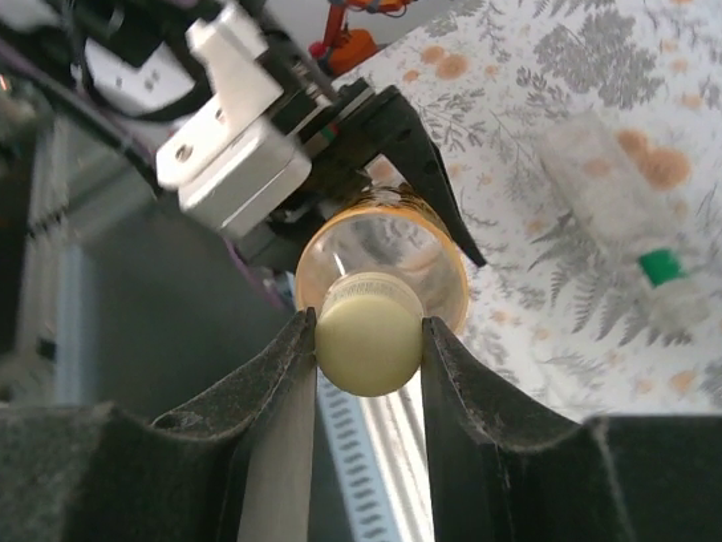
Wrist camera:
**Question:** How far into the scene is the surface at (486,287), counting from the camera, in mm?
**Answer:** Roughly 498 millimetres

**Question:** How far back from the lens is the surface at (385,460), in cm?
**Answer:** Roughly 47.6 centimetres

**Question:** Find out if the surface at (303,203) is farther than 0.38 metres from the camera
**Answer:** Nope

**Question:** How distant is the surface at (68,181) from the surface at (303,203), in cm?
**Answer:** Roughly 87.0 centimetres

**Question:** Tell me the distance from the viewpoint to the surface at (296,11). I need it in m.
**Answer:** Roughly 0.699 metres

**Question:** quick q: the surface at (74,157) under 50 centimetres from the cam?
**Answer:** Nope

